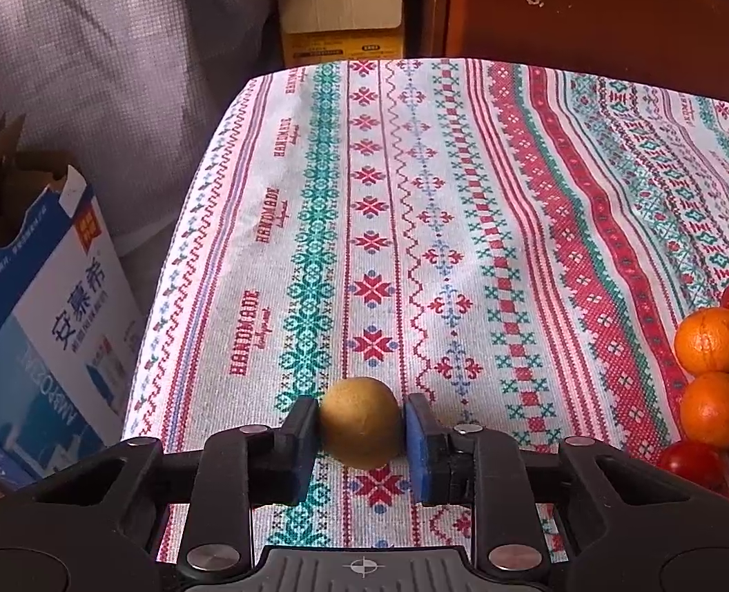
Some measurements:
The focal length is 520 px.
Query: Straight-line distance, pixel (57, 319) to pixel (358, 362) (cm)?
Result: 32.3 cm
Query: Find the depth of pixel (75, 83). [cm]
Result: 38.8 cm
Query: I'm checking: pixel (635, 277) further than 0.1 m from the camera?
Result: Yes
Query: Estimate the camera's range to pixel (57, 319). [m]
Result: 0.384 m
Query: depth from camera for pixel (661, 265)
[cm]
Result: 22.8 cm
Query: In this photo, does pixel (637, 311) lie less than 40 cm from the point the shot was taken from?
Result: Yes
